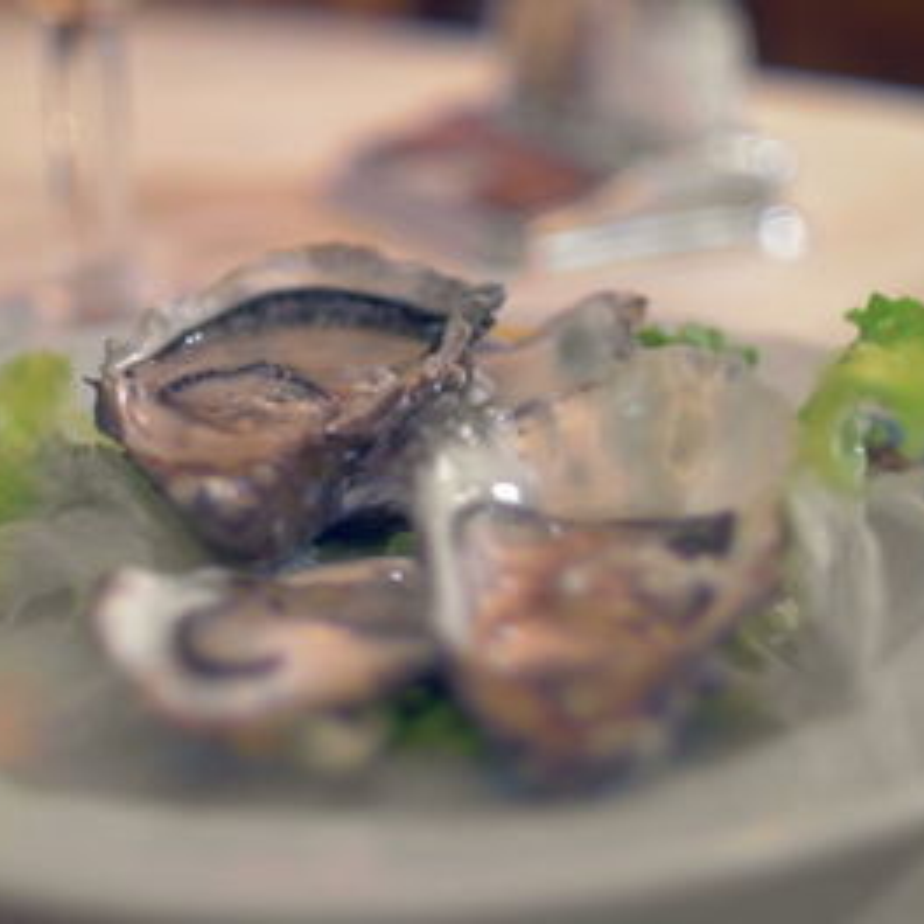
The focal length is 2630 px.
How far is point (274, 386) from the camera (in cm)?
47.8
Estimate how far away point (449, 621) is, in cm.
39.1
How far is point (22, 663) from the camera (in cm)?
43.2
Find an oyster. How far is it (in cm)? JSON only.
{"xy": [603, 554], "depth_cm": 41.8}
